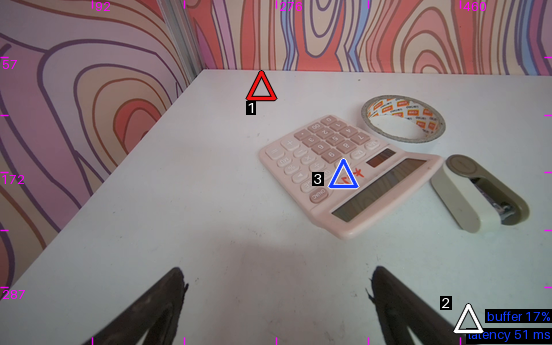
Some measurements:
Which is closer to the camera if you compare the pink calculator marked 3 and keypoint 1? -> pink calculator marked 3
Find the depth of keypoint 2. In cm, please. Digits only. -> 13.4
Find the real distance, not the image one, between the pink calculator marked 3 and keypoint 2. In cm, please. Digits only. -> 12.7
